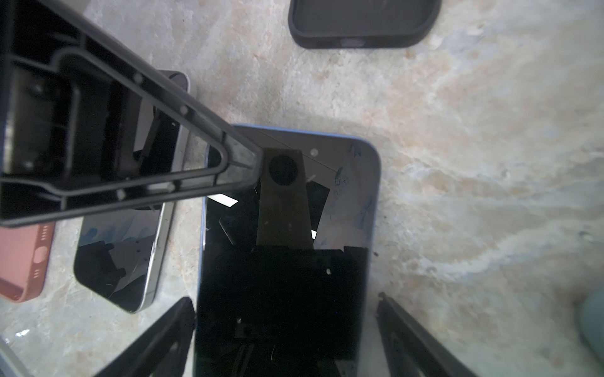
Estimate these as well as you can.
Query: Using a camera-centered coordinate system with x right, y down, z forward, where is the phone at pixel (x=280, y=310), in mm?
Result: [-3, 50, 94]
